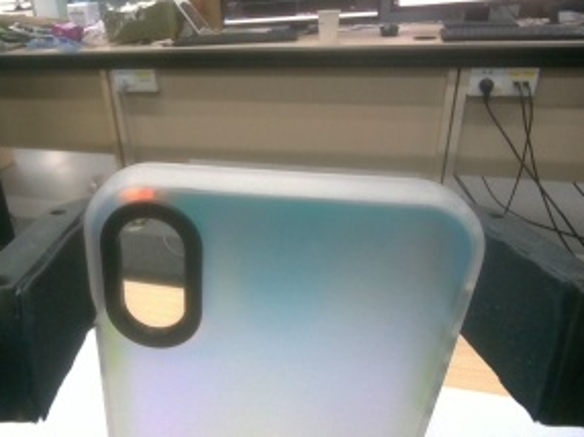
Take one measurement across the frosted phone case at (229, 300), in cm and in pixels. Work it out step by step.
Physical size: about 6.8 cm
Endpoints: (94, 300), (468, 300)
Apparent size = 468 - 94 = 374 px
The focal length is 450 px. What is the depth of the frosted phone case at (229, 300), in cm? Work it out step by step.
Distance from the camera = focal length * physical size / apparent size = 450 * 6.8 / 374 = 8.2 cm
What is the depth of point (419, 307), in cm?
7.9
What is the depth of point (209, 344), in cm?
8.4
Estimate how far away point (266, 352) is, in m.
0.084
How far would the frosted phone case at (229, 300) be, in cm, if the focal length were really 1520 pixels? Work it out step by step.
Distance from the camera = focal length * physical size / apparent size = 1520 * 6.8 / 374 = 27.6 cm
